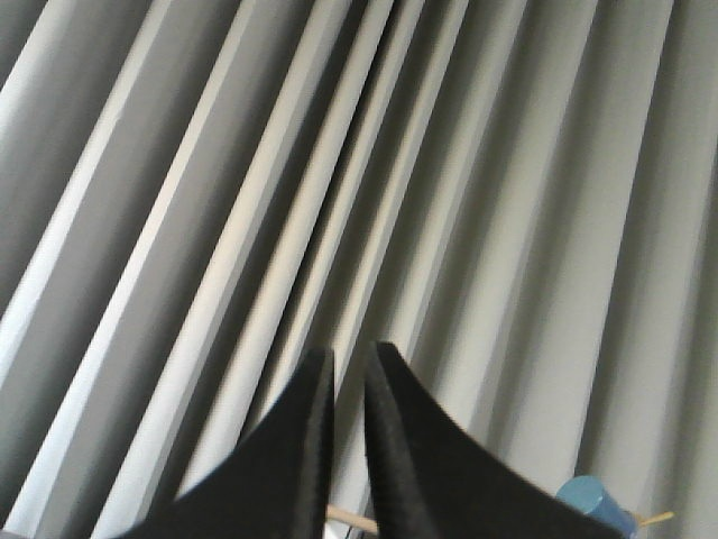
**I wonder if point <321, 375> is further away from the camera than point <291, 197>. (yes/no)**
No

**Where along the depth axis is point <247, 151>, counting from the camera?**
88.9 centimetres

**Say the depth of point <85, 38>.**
82.6 centimetres

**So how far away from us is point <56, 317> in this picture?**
77.1 centimetres

